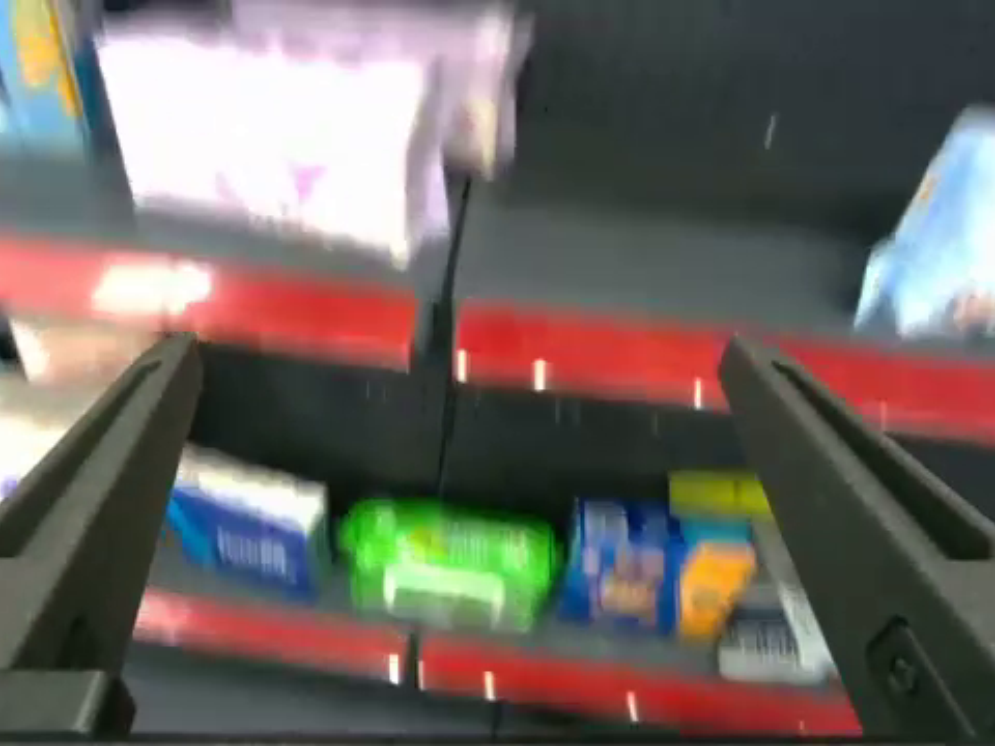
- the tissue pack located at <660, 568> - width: 0.161 m
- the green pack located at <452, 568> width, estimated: 0.109 m
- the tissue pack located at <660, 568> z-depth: 0.608 m
